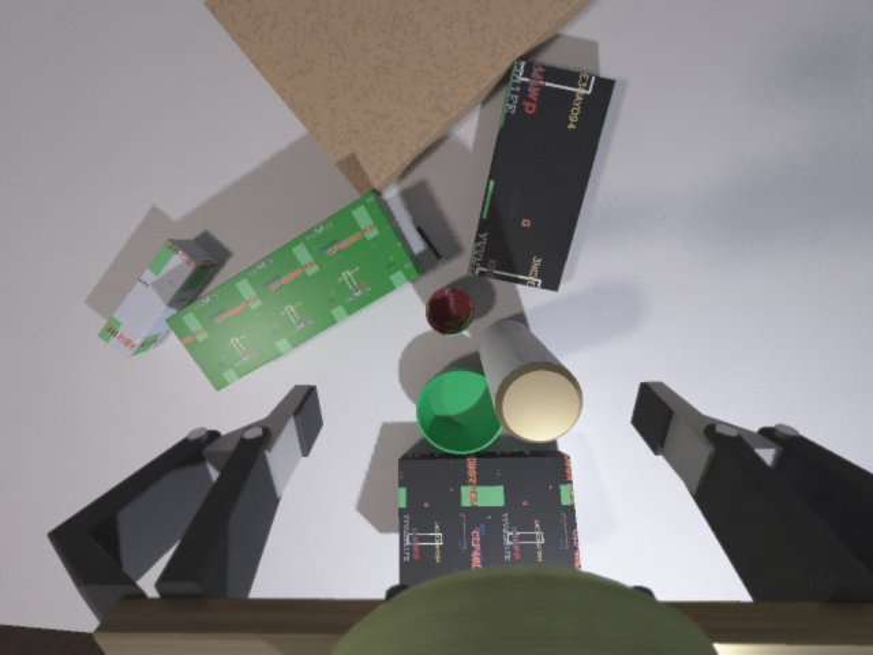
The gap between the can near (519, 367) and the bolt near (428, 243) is 2.8 inches.
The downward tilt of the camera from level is 77°.
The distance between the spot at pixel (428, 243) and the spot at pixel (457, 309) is 2.6 inches.
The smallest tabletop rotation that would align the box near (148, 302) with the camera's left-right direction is 46°.
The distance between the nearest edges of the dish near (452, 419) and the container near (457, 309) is 1.2 inches.
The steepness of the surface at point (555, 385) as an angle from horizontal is 0°.
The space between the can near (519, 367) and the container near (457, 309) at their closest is 0.7 inches.
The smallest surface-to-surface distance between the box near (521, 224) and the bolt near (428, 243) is 0.8 inches.
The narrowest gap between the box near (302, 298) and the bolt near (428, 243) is 0.5 inches.
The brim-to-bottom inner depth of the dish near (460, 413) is 1.2 inches.
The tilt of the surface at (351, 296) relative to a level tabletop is 0°.
